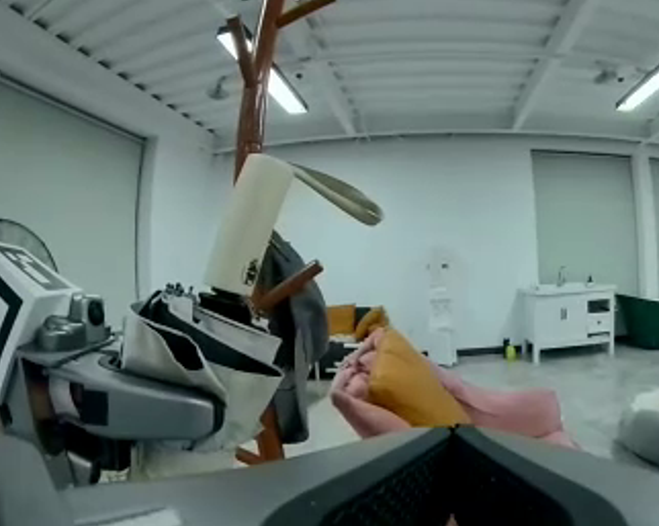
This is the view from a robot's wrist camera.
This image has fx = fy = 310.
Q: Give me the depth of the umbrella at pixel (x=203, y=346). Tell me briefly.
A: The camera is separated from the umbrella at pixel (x=203, y=346) by 7.1in.
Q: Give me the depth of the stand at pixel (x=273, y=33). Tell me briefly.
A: The camera is separated from the stand at pixel (x=273, y=33) by 16.1in.
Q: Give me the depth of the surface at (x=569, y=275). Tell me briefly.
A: The camera is separated from the surface at (x=569, y=275) by 109.4in.
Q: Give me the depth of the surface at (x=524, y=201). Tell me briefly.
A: The camera is separated from the surface at (x=524, y=201) by 116.1in.
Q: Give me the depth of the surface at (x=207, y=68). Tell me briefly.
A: The camera is separated from the surface at (x=207, y=68) by 107.4in.
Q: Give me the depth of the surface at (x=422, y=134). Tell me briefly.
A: The camera is separated from the surface at (x=422, y=134) by 132.8in.
